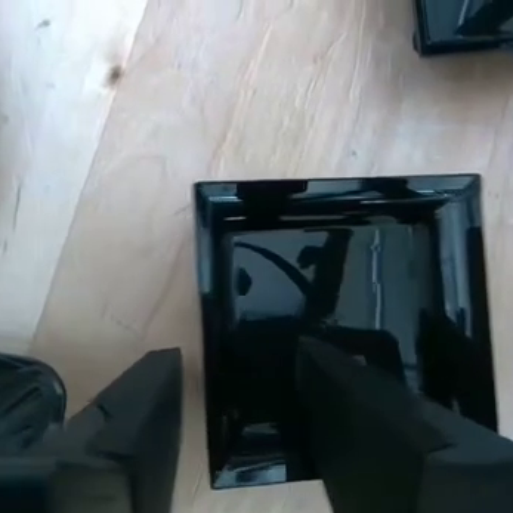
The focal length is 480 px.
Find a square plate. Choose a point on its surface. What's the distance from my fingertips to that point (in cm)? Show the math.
Where the fingertips would meet: at (234, 355), depth ~ 11.0 cm
Square plate: at (349, 296), depth ~ 10.4 cm
Forward = object depth - fingertip depth = 10.4 - 11.0 = -0.6 cm
Right of the fingertips ~ 2.5 cm
Down from the fingertips ~ -1.4 cm
Distance = sqrt(forward**2 + right**2 + down**2) = sqrt((-0.6)**2 + 2.5**2 + (-1.4)**2) = 2.9 cm
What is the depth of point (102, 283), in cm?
11.1
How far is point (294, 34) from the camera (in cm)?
11.6
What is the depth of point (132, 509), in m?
0.060
